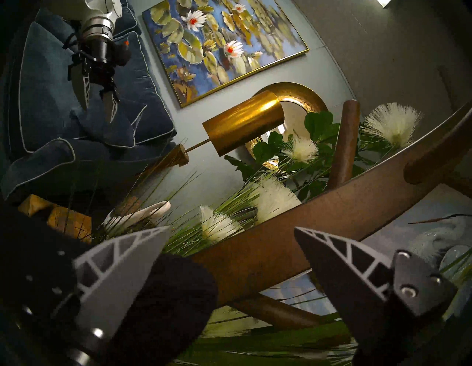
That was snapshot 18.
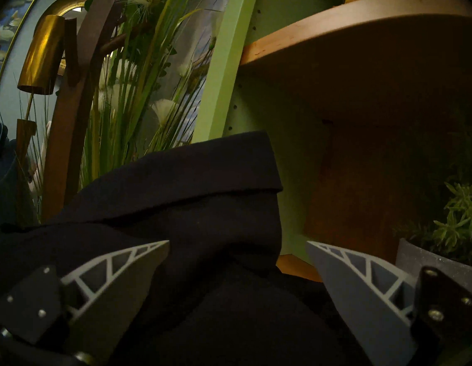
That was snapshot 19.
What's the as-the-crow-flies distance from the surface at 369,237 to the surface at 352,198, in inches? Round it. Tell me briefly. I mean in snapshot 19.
Around 3 inches.
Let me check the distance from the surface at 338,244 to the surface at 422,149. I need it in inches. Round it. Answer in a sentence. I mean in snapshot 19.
It's about 9 inches.
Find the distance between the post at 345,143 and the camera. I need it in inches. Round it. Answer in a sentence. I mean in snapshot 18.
It's 9 inches away.
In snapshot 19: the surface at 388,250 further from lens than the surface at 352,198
No.
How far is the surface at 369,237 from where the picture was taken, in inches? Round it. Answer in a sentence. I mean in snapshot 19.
It's about 13 inches away.
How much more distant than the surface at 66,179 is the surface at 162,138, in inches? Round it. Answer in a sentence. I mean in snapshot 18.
My estimate is 21 inches.
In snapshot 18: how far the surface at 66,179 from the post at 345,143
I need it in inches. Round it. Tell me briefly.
approx 40 inches
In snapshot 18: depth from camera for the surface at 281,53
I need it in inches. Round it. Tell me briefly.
About 56 inches from the camera.
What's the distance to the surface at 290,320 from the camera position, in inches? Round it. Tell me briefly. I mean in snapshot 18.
7 inches or so.
